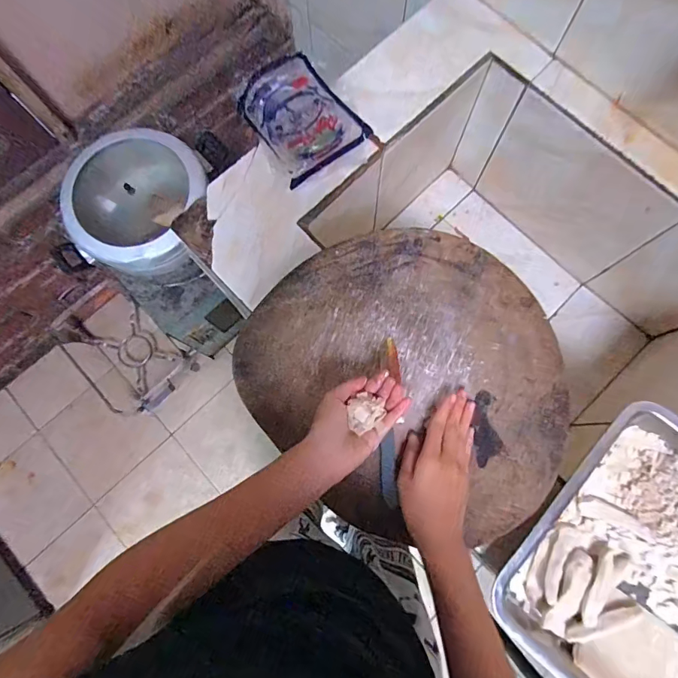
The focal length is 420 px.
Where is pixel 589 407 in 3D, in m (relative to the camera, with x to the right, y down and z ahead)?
(0.473, 0.128, 0.796)

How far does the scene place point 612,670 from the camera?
0.452 m

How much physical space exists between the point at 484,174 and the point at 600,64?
280 mm

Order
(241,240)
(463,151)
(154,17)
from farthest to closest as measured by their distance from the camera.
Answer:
1. (154,17)
2. (463,151)
3. (241,240)

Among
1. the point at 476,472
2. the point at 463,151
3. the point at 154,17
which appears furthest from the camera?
the point at 154,17

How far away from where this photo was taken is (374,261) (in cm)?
52.4

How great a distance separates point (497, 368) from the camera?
0.486 metres

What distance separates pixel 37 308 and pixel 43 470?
51.2 cm

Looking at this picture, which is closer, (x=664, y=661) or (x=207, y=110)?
(x=664, y=661)

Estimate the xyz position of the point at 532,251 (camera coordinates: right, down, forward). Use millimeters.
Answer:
(409, -185, 892)

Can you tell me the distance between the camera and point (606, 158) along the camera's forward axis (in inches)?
25.16

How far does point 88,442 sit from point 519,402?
1334mm

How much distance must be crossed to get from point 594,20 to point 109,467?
5.113 feet

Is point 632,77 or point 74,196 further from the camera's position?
point 74,196

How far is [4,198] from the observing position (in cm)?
97.4

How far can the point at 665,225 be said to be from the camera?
643 mm

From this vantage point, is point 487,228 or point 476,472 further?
point 487,228

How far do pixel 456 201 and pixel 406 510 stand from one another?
2.359 feet

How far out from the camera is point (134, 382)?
132.6cm

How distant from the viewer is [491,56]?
0.656 m

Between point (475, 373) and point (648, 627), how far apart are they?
1.078 feet

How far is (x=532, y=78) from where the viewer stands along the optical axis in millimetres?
641

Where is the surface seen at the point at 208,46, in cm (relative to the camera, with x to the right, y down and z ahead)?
(-33.5, -75.3, 108.5)
